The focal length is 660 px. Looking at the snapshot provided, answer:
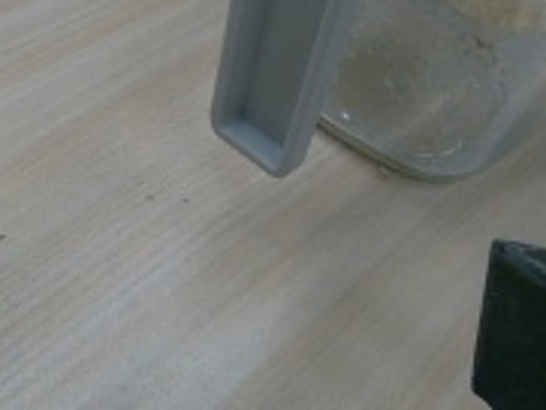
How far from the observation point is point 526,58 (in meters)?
0.162

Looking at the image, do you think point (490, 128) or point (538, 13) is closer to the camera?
point (538, 13)

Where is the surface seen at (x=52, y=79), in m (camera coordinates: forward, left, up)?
(0.165, 0.058, 0.033)

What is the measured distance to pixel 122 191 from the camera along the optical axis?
0.148 metres

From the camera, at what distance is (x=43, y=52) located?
0.170 m

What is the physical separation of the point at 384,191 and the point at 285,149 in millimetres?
35

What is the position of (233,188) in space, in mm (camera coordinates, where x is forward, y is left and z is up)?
(154, 10, 4)

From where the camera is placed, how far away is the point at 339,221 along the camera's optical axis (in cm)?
15.4

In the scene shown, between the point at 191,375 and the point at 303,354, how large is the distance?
23 mm

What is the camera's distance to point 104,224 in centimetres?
14.2

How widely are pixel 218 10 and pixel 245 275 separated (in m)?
0.088

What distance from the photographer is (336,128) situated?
16.9 cm

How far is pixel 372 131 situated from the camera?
0.553 feet

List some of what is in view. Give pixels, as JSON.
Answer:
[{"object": "jug", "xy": [460, 34]}]

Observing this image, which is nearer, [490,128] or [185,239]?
[185,239]

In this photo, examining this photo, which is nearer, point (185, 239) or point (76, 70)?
point (185, 239)

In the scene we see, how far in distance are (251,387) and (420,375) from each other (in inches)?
1.35

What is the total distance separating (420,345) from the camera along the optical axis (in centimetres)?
13.9
